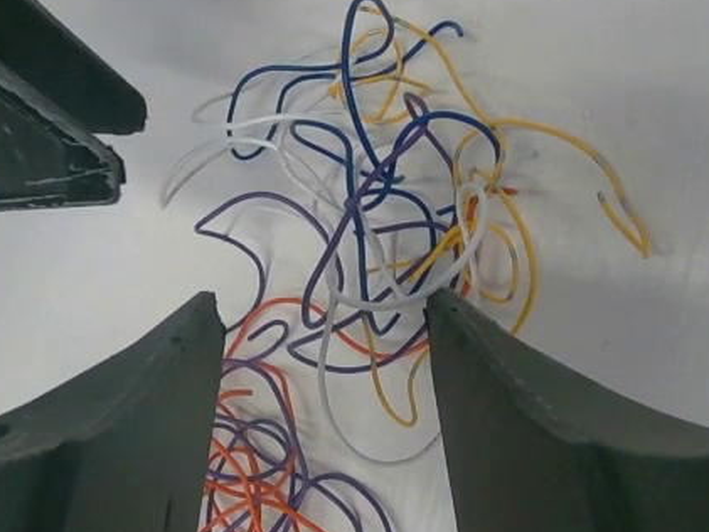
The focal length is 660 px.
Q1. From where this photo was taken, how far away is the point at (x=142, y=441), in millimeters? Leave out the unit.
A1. 86

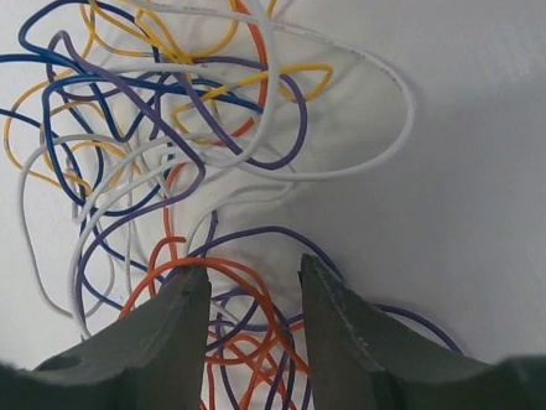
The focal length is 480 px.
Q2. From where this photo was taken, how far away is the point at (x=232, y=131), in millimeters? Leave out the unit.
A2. 173

